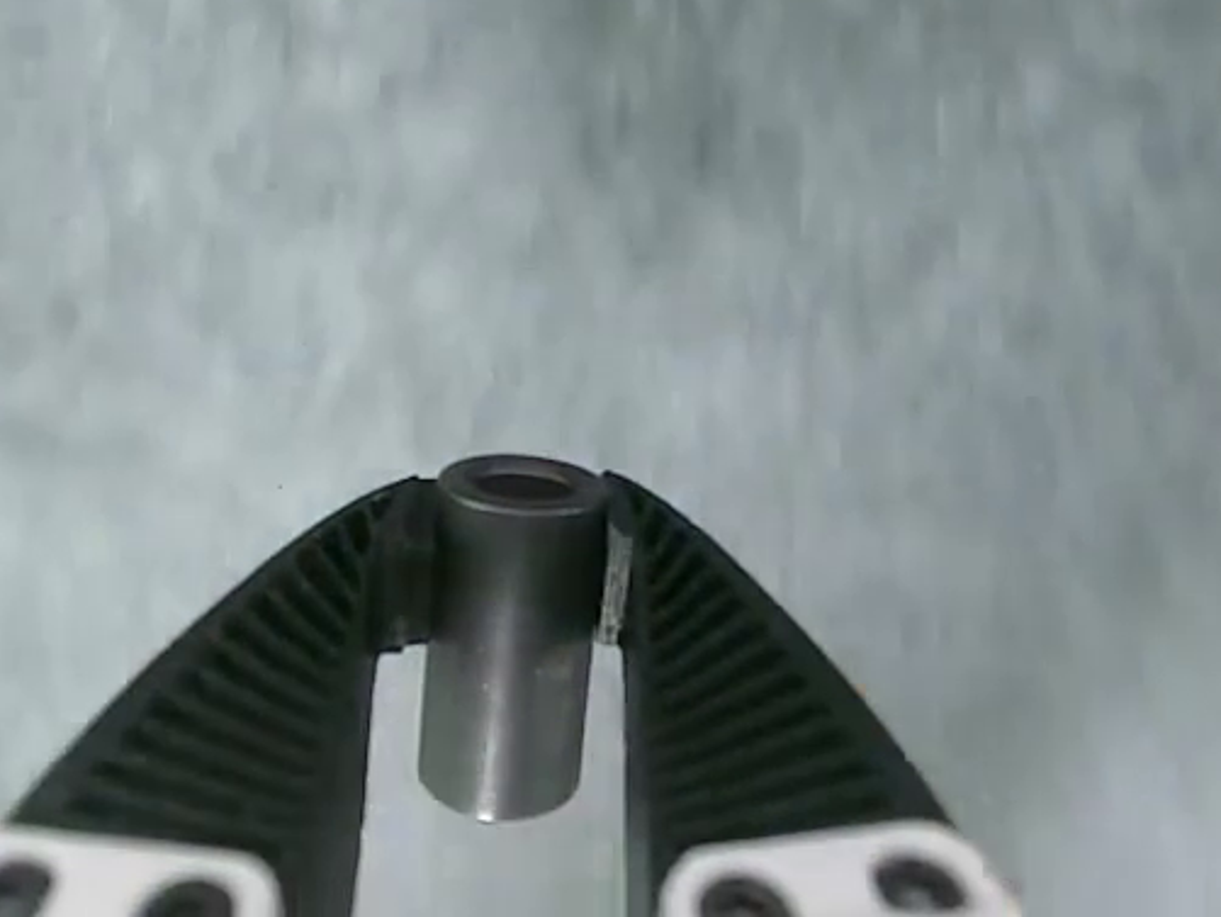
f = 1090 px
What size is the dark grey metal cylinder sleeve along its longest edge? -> ~4.0 cm
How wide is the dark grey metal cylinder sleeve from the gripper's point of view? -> ~1.8 cm
